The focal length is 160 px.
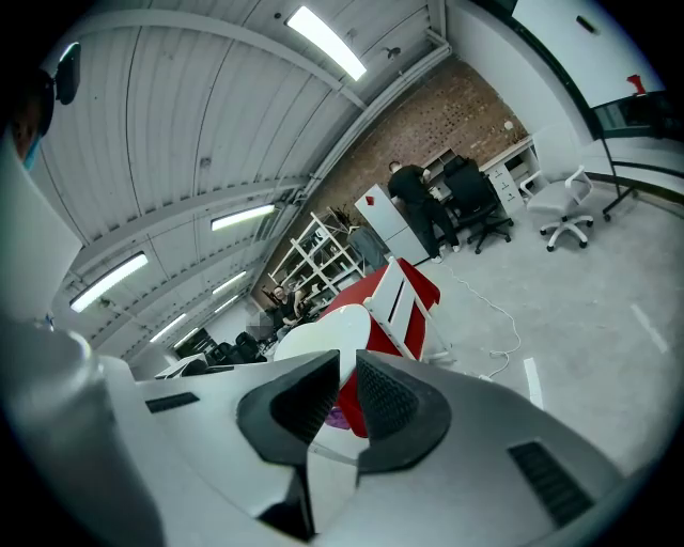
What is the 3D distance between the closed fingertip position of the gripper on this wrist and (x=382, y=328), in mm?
415

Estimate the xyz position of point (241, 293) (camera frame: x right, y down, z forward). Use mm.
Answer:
(-3332, 566, 4463)

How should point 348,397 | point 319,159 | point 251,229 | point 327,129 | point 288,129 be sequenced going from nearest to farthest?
point 348,397 < point 288,129 < point 327,129 < point 319,159 < point 251,229

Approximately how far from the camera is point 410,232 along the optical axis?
2125 millimetres

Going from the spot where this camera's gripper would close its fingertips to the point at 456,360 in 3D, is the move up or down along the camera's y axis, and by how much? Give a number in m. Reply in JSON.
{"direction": "down", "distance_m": 0.456}

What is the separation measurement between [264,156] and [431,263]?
104.23 inches

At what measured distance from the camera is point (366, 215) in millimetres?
2301

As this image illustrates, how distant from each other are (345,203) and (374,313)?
2819mm

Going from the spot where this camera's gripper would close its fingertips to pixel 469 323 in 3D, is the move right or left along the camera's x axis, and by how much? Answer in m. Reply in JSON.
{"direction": "right", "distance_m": 0.831}

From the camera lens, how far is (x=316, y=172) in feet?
7.941

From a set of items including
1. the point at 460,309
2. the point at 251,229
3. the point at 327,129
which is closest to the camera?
the point at 460,309

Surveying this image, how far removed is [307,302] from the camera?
4073 millimetres

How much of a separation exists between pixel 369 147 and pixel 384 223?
1310 millimetres

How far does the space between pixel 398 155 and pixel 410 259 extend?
160.9 cm

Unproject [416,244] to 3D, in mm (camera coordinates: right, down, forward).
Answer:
(955, -437, 2169)

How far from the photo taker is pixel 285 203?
2.917 meters

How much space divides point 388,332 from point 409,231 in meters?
1.954

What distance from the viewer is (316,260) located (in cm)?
363.6

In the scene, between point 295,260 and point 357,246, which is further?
point 295,260

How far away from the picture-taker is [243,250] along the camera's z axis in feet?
11.596

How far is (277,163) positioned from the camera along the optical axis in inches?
78.29

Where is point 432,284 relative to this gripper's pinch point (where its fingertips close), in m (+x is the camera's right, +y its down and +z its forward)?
(0.470, 0.001, 0.732)

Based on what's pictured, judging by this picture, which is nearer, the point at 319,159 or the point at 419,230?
the point at 419,230

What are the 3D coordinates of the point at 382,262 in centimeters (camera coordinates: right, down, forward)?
(56.7, -21.6, 270.2)

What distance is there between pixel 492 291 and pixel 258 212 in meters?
2.908

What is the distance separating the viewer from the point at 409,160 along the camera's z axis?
2.043 meters

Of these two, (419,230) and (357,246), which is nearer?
(419,230)
